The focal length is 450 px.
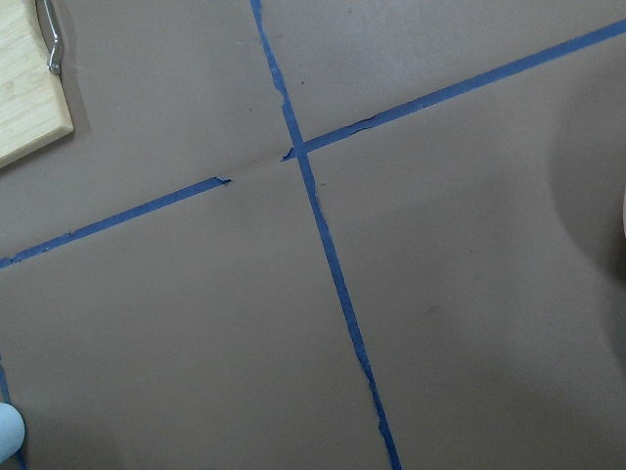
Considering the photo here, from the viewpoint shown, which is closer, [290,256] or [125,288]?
[290,256]

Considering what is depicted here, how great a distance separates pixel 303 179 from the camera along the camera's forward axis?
411 mm

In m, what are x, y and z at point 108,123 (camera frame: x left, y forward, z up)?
(0.211, 0.462, 0.112)

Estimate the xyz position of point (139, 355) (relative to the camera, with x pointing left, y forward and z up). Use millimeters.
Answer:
(175, 452, -122)

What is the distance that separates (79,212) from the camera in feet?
1.54

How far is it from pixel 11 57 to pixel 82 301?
268 mm

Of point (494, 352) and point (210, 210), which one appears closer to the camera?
point (494, 352)

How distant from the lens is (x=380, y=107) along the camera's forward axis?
0.40 meters

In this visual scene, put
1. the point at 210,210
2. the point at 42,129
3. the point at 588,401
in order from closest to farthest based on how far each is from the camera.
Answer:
the point at 588,401
the point at 210,210
the point at 42,129

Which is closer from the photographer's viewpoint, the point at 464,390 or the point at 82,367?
the point at 464,390

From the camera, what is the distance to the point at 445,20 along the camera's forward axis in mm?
383

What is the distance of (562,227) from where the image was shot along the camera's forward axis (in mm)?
359

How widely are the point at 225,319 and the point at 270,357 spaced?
0.06 m

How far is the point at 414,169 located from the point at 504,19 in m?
0.14

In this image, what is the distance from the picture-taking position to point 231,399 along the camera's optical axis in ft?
1.40

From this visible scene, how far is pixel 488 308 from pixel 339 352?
0.432 ft

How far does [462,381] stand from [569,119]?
0.23 m

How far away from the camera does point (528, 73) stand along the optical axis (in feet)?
1.20

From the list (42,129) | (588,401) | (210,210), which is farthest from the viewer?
(42,129)

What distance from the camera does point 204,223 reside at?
0.43 meters

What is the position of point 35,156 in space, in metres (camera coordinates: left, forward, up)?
(0.299, 0.484, 0.083)

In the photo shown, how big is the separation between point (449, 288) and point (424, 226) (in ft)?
0.18

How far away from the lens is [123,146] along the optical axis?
45.7 centimetres
